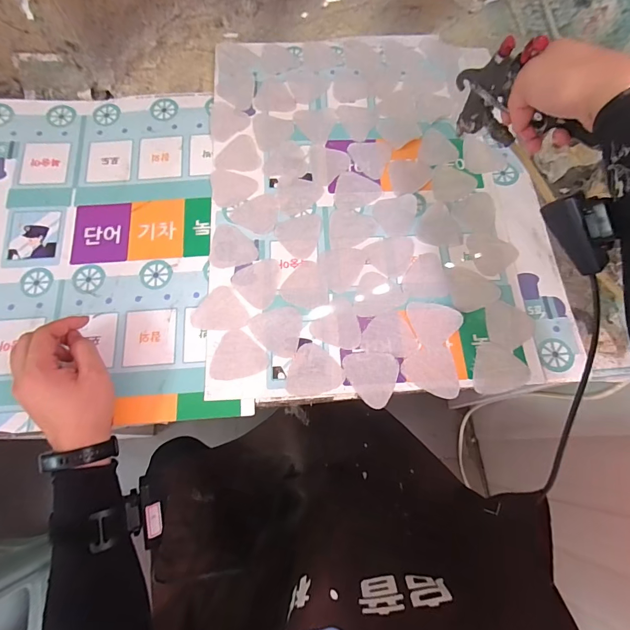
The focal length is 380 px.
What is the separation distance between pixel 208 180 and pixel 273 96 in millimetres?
161

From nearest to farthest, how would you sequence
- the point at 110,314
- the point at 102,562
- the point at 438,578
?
the point at 438,578 < the point at 102,562 < the point at 110,314

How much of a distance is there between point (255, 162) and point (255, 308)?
209mm

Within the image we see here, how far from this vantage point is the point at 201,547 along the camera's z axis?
22.51 inches

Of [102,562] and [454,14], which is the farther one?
[454,14]

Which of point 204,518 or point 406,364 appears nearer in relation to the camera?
point 406,364

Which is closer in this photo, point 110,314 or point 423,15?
point 110,314

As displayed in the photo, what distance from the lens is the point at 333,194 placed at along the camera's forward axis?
0.499 m

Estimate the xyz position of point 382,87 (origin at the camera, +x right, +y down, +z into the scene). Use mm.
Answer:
(98, -330, 546)

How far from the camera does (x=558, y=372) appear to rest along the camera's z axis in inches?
16.83

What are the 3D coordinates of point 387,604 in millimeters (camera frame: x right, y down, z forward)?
(59, 236, 306)

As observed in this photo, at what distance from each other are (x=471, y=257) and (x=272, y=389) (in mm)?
295

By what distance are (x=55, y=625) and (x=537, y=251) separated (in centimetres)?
64.3

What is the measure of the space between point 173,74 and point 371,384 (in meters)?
0.529

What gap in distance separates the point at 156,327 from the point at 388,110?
43.4 cm

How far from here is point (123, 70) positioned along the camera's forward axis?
539 millimetres

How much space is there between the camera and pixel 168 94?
1.793 feet

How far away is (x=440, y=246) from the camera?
0.477 metres

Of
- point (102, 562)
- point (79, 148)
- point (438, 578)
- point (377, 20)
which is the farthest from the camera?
point (377, 20)

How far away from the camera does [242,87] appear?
1.781 feet

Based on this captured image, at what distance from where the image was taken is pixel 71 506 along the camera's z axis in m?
0.375

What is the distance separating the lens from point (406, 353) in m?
0.431

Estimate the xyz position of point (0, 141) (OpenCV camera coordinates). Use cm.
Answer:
(-43.8, -24.1, 52.3)
